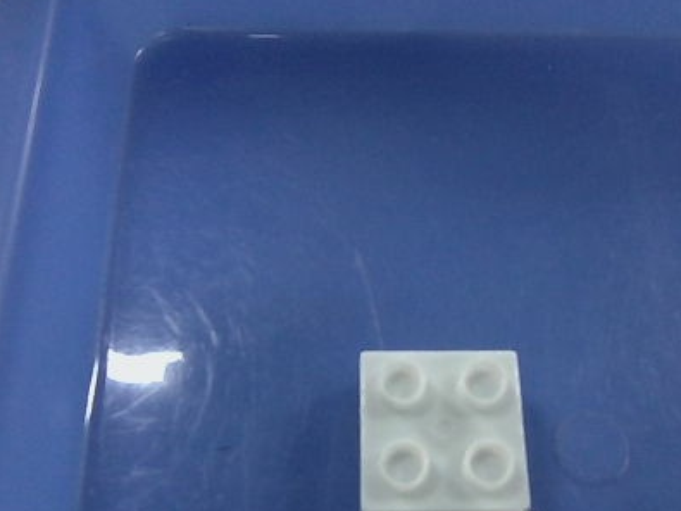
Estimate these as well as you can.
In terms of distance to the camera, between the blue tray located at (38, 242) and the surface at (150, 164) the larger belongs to the surface at (150, 164).
